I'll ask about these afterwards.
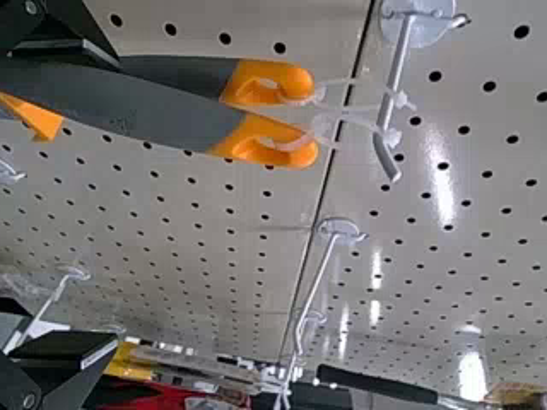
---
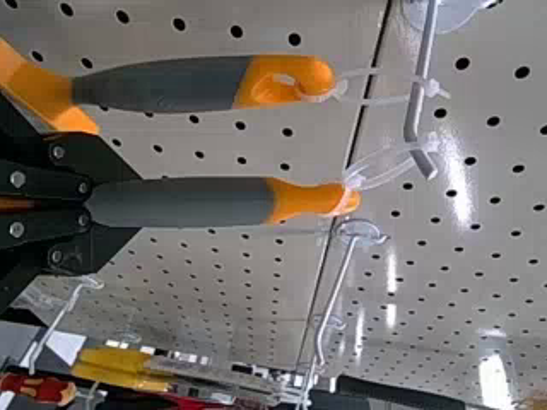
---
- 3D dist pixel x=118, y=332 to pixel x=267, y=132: 47 cm
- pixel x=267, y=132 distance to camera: 23 cm
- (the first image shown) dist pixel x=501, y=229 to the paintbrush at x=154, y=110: 26 cm
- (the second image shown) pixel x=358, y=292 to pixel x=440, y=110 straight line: 21 cm
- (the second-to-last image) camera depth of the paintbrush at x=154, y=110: 12 cm
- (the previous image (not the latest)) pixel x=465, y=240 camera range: 28 cm
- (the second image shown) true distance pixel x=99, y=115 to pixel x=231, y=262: 17 cm
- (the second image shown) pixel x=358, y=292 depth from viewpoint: 36 cm
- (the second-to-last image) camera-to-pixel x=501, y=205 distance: 25 cm
